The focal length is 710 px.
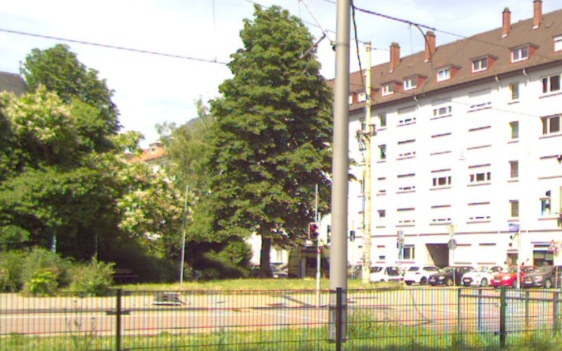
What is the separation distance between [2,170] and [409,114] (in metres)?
37.1

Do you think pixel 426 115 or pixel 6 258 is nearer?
pixel 6 258

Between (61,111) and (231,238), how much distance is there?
886 inches

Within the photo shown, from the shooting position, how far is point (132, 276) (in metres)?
35.9

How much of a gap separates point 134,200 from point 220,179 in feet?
33.8

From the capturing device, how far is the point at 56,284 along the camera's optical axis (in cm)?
2889

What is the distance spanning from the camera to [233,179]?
1687 inches

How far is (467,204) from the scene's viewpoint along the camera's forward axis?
55576 mm

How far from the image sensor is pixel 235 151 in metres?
42.3

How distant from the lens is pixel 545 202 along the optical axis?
1472 centimetres

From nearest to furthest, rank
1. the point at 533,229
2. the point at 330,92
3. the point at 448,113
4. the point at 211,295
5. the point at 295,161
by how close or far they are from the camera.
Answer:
the point at 330,92 < the point at 211,295 < the point at 295,161 < the point at 533,229 < the point at 448,113

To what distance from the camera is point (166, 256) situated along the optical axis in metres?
39.6

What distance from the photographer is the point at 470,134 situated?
56079 millimetres

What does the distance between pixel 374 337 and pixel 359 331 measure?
4.05ft

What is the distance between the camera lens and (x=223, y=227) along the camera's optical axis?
42.5 meters

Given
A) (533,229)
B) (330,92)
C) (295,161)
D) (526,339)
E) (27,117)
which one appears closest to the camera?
(526,339)

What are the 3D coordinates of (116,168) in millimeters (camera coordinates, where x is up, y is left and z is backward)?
(222, 7153, -33581)

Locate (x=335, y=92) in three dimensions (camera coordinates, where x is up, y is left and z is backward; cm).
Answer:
(145, -103, -1326)

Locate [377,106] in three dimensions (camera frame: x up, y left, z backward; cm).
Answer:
(605, -893, -6559)

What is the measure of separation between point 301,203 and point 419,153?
2013cm

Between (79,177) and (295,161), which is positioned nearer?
(79,177)

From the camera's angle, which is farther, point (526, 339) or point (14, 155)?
point (14, 155)

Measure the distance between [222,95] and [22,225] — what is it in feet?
56.0
